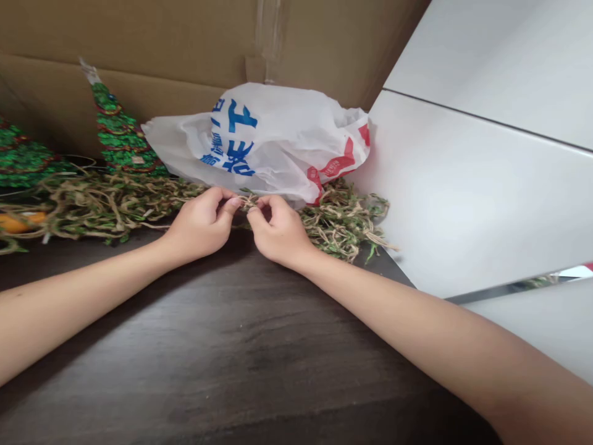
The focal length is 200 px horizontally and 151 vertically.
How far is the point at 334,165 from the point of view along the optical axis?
0.289m

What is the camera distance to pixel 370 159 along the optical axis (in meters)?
0.343

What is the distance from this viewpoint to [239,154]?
0.812 feet

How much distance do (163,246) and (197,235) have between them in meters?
0.037

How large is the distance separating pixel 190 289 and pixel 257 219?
13.3cm

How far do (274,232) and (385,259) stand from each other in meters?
0.197

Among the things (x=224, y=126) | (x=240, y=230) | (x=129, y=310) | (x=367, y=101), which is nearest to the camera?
(x=129, y=310)

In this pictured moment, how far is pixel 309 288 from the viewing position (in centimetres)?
25.0

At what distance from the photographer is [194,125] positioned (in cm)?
23.6

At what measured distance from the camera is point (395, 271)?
11.94 inches

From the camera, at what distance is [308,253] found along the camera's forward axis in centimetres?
22.8

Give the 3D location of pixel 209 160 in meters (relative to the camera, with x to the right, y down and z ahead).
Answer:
(-0.111, -0.104, 0.245)

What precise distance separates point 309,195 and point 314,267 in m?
0.151

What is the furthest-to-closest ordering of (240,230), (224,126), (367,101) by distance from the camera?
(367,101), (240,230), (224,126)

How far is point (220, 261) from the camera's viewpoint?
257 millimetres

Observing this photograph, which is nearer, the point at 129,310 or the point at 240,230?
the point at 129,310

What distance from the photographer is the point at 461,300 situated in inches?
9.30

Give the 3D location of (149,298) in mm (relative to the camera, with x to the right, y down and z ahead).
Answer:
(-162, 110, 207)

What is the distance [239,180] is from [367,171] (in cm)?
22.2

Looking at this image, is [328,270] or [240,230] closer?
[328,270]

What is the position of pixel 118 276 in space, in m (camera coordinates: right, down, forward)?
(-0.165, 0.066, 0.173)

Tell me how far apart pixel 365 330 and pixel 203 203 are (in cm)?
26.2

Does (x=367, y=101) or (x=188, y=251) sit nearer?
(x=188, y=251)
